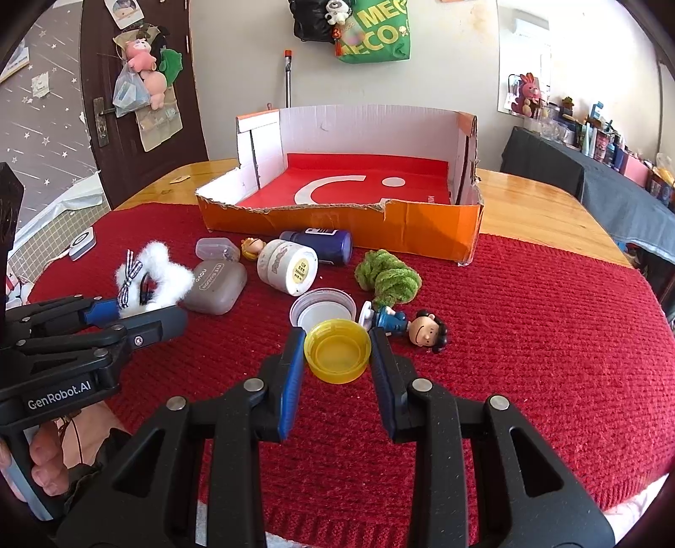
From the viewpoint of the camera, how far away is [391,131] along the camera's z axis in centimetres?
33.3

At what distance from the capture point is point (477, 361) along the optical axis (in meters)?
0.13

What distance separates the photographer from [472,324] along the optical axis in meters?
0.15

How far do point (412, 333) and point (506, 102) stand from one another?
136.9 centimetres

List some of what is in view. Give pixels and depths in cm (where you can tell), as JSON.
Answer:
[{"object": "clear round lid", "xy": [322, 307]}, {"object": "green chenille twist", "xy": [388, 276], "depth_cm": 15.6}, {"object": "clear capsule", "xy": [215, 249]}, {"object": "big-headed figurine", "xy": [411, 329], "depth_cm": 14.1}, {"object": "white jar", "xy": [287, 267], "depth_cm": 16.5}, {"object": "purple bottle", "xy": [322, 244], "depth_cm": 19.6}]

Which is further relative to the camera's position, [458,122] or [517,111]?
[517,111]

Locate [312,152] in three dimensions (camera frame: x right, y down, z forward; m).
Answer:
(-0.037, -0.190, 0.386)

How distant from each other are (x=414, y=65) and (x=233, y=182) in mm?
1169

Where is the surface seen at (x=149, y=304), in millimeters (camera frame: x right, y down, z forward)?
(-113, 20, 127)

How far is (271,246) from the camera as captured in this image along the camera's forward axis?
17.7 cm

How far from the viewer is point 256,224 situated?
0.763ft

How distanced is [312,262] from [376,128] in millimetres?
264

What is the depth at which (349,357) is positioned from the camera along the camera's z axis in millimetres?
115

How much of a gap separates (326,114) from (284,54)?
3.780 feet

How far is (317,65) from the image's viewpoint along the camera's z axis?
101.9 centimetres

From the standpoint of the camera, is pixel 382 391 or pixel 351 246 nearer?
pixel 382 391

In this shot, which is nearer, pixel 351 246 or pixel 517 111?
pixel 351 246

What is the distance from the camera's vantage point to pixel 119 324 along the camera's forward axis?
0.308 feet
